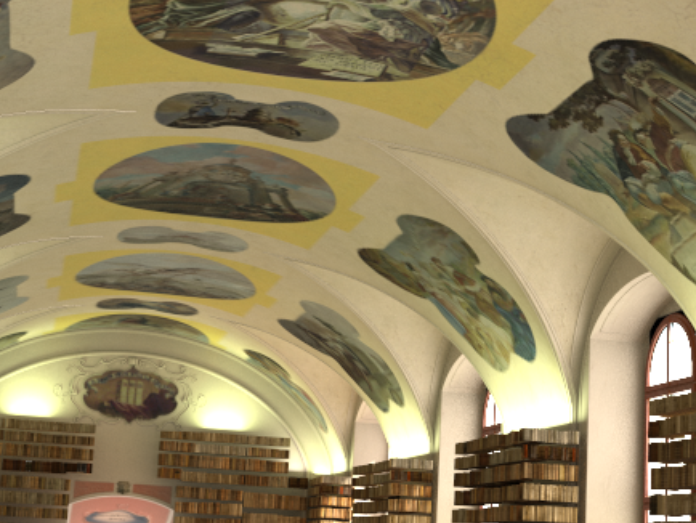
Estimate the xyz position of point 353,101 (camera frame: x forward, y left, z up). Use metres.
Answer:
(17.83, -0.07, 1.99)

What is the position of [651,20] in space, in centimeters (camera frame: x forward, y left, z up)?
(1337, -285, 226)

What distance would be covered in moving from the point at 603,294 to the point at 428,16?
291 inches

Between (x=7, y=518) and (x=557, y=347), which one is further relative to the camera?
(x=7, y=518)

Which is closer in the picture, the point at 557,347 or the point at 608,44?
the point at 608,44

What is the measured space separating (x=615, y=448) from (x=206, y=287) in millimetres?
12384

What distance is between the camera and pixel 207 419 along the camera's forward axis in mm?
37678

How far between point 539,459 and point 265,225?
6.63m

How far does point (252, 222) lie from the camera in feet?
80.9

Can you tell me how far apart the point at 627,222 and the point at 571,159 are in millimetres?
1084

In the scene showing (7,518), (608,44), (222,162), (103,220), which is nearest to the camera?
(608,44)

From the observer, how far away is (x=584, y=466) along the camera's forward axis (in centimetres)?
2102

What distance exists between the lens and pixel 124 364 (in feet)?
123

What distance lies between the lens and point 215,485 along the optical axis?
123 ft

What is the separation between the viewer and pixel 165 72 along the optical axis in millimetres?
17075

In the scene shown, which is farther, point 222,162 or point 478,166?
point 222,162

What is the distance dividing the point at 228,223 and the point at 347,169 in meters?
5.01

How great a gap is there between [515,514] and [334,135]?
20.7 feet

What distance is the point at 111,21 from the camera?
15.1m

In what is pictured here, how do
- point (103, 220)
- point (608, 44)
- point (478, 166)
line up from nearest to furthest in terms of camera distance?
point (608, 44)
point (478, 166)
point (103, 220)

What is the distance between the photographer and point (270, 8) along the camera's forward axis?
49.7 feet

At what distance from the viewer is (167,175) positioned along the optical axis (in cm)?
2199

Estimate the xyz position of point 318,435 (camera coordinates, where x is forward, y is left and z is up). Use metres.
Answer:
(38.17, 0.80, -4.69)
